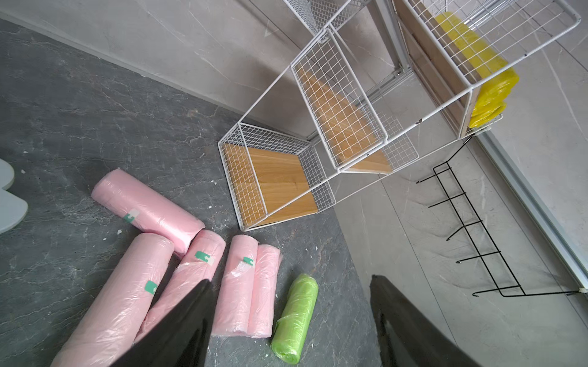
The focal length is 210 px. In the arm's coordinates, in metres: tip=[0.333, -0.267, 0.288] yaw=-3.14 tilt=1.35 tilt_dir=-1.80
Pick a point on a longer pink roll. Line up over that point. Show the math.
Longer pink roll: at (101, 339)
Where the gripper would land: (121, 350)
Gap right in the image: about -0.029 m
Gap up in the image: about 0.002 m
Image right, in the arm's axes = (cos(yaw), sin(yaw)) = (cos(-3.14), sin(-3.14)) = (-1.000, -0.002)
Image up, in the arm's axes = (-sin(yaw), cos(yaw)) = (0.002, -1.000)
Move = gap right * image right + gap up * image up = -0.029 * (-1.000, -0.002) + 0.002 * (0.002, -1.000) = (0.029, -0.002) m
New position = tip + move = (0.333, -0.267) + (0.029, -0.002) = (0.362, -0.269) m
Distance to move = sqrt(0.029^2 + (-0.002)^2) = 0.029 m
Lined up before the move (within 0.02 m)? 0.029 >= 0.02, so no
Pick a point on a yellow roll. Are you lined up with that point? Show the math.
Yellow roll: at (480, 55)
Where the gripper would land: (121, 350)
Gap right in the image: about 0.107 m
Gap up in the image: about 0.196 m
Image right, in the arm's axes = (cos(yaw), sin(yaw)) = (cos(-3.14), sin(-3.14)) = (-1.000, -0.002)
Image up, in the arm's axes = (-sin(yaw), cos(yaw)) = (0.002, -1.000)
Move = gap right * image right + gap up * image up = 0.107 * (-1.000, -0.002) + 0.196 * (0.002, -1.000) = (-0.107, -0.196) m
New position = tip + move = (0.333, -0.267) + (-0.107, -0.196) = (0.226, -0.463) m
Distance to move = sqrt((-0.107)^2 + (-0.196)^2) = 0.223 m
Lined up (within 0.02 m)? 0.223 >= 0.02, so no
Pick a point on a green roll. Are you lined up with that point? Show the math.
Green roll: at (292, 324)
Where the gripper would land: (121, 350)
Gap right in the image: about 0.228 m
Gap up in the image: about 0.049 m
Image right, in the arm's axes = (cos(yaw), sin(yaw)) = (cos(-3.14), sin(-3.14)) = (-1.000, -0.002)
Image up, in the arm's axes = (-sin(yaw), cos(yaw)) = (0.002, -1.000)
Move = gap right * image right + gap up * image up = 0.228 * (-1.000, -0.002) + 0.049 * (0.002, -1.000) = (-0.228, -0.049) m
New position = tip + move = (0.333, -0.267) + (-0.228, -0.049) = (0.105, -0.316) m
Distance to move = sqrt((-0.228)^2 + (-0.049)^2) = 0.233 m
Lined up (within 0.02 m)? 0.233 >= 0.02, so no
